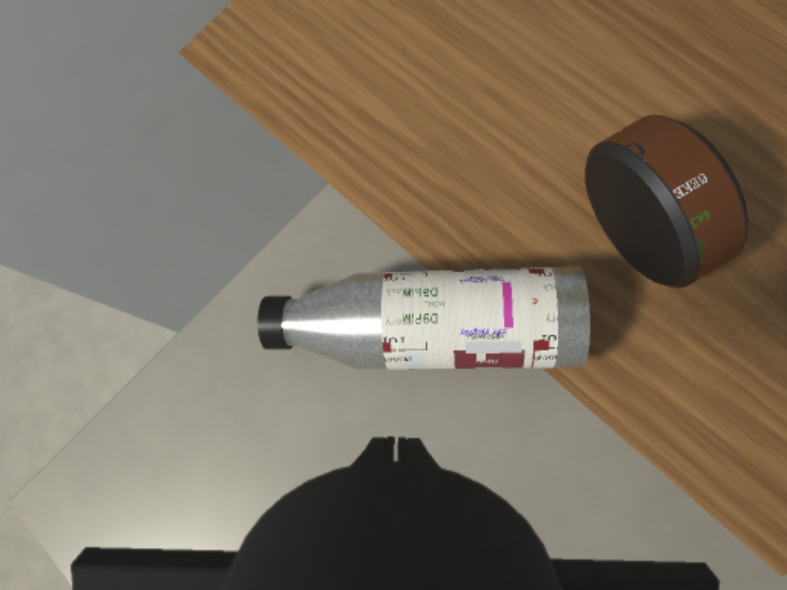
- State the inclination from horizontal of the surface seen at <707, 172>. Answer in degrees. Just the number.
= 10
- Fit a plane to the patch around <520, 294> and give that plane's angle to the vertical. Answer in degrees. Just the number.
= 75
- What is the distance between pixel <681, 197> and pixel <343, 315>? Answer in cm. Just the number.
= 16.7
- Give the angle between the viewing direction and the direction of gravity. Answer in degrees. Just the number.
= 16
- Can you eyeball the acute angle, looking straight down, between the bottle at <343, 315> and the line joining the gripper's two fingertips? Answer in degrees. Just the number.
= 1
